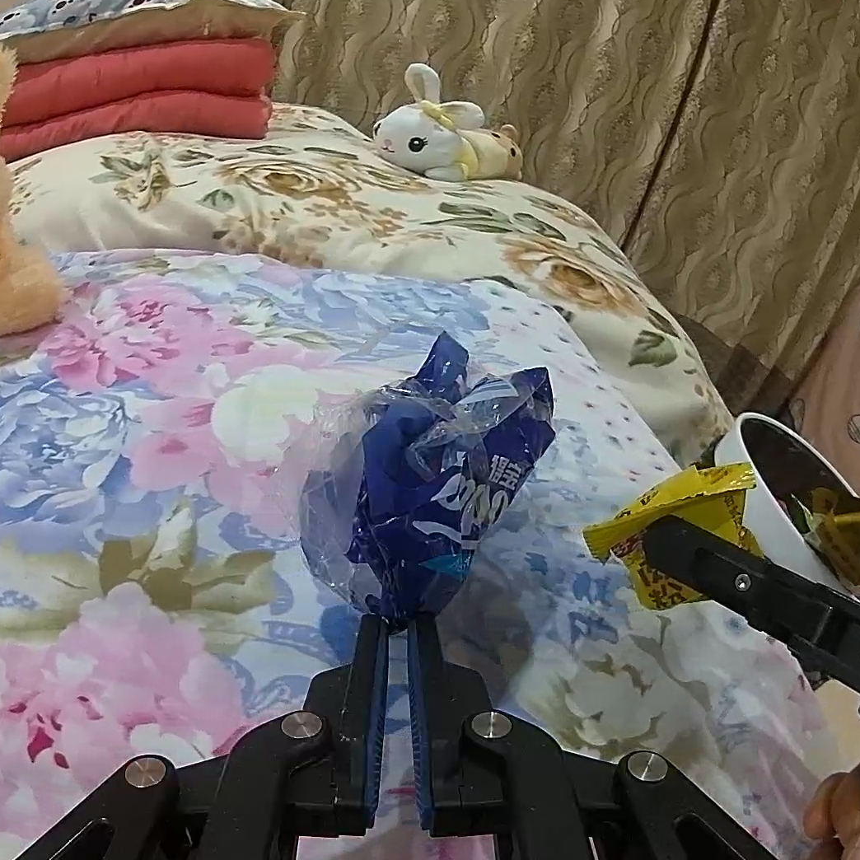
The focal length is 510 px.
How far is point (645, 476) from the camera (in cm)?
28.4
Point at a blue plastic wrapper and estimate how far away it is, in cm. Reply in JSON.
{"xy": [426, 460], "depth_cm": 11.3}
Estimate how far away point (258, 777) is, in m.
0.066
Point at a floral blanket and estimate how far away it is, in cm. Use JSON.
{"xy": [28, 561], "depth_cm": 15.8}
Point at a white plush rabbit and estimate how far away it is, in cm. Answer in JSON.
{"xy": [440, 141], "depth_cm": 66.2}
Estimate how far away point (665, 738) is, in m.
0.164
